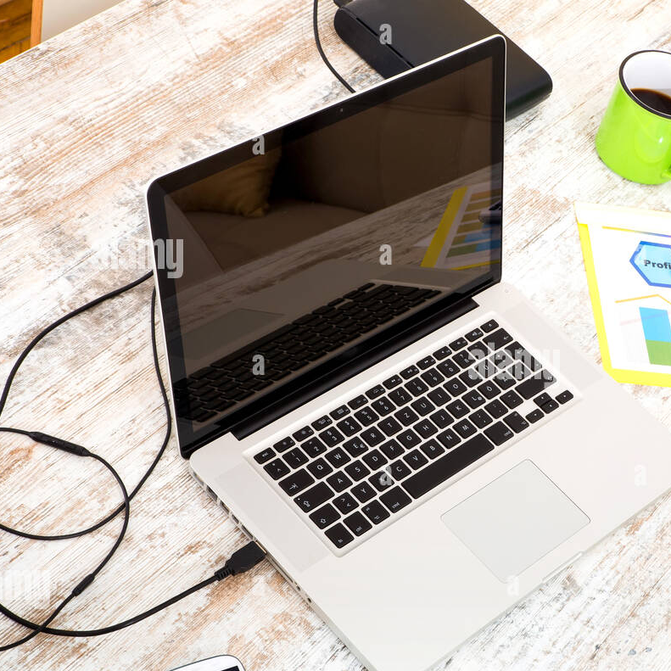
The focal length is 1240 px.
Prompt: How far does the laptop keyboard seen at (410, 432) lie from the point of view of this shot?
Response: about 93 cm

Prompt: Give me the direct distance from the green coffee mug seen at (657, 120) to the laptop seen at (389, 367).
Response: about 33 cm

Prompt: width of the laptop seen at (389, 367)?
Response: about 39 cm

